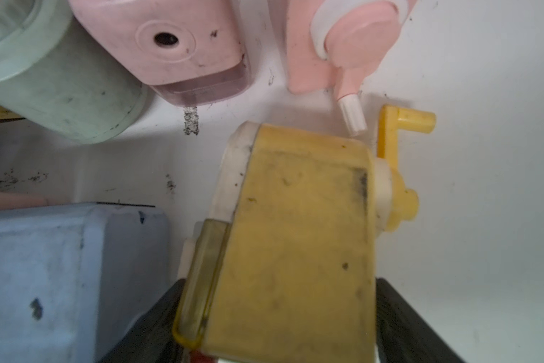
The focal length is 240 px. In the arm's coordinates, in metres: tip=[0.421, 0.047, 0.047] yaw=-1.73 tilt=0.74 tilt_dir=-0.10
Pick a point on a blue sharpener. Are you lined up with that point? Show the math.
Blue sharpener: at (32, 276)
Where the gripper would land, going straight down: (283, 291)
Gap right in the image ≈ -0.085 m
Gap up in the image ≈ 0.007 m
Image right, in the arm's axes = (cos(yaw), sin(yaw)) = (cos(-1.73), sin(-1.73)) = (-0.159, -0.987)
Image up, in the arm's axes = (-sin(yaw), cos(yaw)) = (0.987, -0.159)
Move = gap right · image right + gap up · image up = -0.085 · (-0.159, -0.987) + 0.007 · (0.987, -0.159) = (0.020, 0.083) m
New position = tip + move = (0.421, 0.047) + (0.020, 0.083) = (0.441, 0.130) m
Length of the move = √(0.020² + 0.083²) = 0.085 m
Lined up (within 0.02 m)? 0.085 ≥ 0.02, so no
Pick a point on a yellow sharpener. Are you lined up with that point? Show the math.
Yellow sharpener: at (293, 232)
Where the gripper would land, going straight down: (283, 291)
Gap right in the image ≈ 0.004 m
Gap up in the image ≈ 0.021 m
Image right, in the arm's axes = (cos(yaw), sin(yaw)) = (cos(-1.73), sin(-1.73)) = (-0.159, -0.987)
Image up, in the arm's axes = (-sin(yaw), cos(yaw)) = (0.987, -0.159)
Move = gap right · image right + gap up · image up = 0.004 · (-0.159, -0.987) + 0.021 · (0.987, -0.159) = (0.020, -0.007) m
New position = tip + move = (0.421, 0.047) + (0.020, -0.007) = (0.441, 0.040) m
Length of the move = √(0.020² + (-0.007)²) = 0.021 m
Lined up (within 0.02 m)? 0.021 ≥ 0.02, so no
